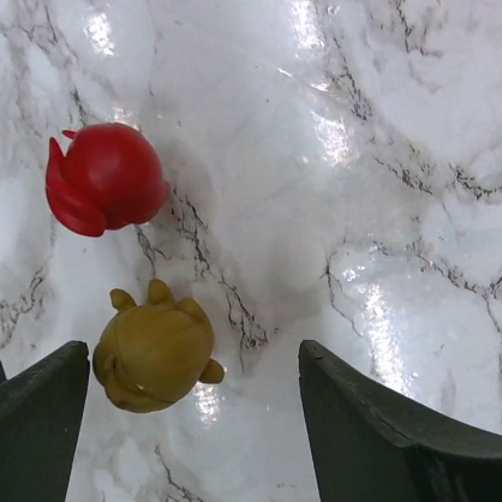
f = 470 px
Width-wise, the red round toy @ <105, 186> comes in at 3.6 centimeters.
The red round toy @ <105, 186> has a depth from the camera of 14.2 centimeters.
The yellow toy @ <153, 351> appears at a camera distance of 14.5 centimeters.
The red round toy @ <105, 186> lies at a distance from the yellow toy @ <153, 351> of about 5.2 centimeters.
